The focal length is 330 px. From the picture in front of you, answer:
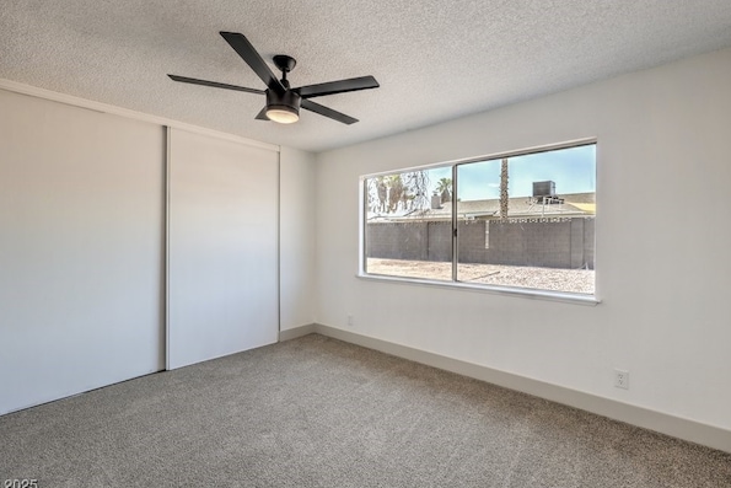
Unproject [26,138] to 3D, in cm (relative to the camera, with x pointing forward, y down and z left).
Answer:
(253, -82, 262)

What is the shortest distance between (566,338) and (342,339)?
2506 mm

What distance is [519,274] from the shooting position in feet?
9.95

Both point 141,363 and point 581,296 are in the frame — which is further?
point 141,363

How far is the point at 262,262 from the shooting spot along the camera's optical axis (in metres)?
4.09

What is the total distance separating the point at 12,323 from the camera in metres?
2.50

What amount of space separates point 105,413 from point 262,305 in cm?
181

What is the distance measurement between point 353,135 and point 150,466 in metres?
3.31

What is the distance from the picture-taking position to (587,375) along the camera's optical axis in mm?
2564

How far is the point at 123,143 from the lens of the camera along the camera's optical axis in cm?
301

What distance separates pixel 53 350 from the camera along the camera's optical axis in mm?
2681

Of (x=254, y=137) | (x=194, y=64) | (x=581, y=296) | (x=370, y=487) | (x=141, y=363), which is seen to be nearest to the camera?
(x=370, y=487)

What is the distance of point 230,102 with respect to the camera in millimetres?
2825

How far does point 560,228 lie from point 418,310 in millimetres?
1560

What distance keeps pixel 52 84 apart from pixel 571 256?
4268mm

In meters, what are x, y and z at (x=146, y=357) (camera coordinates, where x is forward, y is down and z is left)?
(3.19, 1.08, 2.09)

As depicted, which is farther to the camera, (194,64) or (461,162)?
(461,162)

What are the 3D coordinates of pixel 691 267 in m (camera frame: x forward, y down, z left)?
(2.18, 0.15, -2.09)

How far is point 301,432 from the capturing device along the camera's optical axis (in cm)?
228

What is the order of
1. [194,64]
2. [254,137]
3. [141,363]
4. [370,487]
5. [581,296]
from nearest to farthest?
[370,487] → [194,64] → [581,296] → [141,363] → [254,137]

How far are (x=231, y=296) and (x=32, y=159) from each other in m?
2.06

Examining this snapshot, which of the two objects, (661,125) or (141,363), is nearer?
(661,125)

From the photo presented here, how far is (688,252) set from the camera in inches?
86.1
